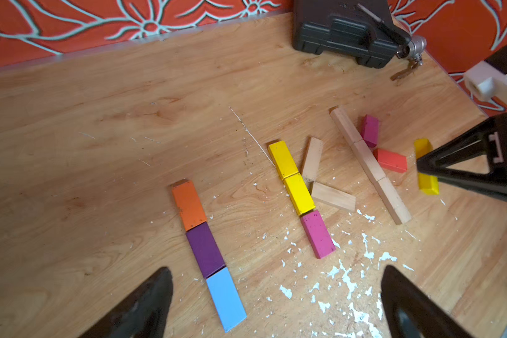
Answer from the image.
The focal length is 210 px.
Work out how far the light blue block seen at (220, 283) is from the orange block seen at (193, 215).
89 mm
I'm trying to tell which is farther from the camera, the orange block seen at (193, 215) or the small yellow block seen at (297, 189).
the small yellow block
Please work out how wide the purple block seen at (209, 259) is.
30 mm
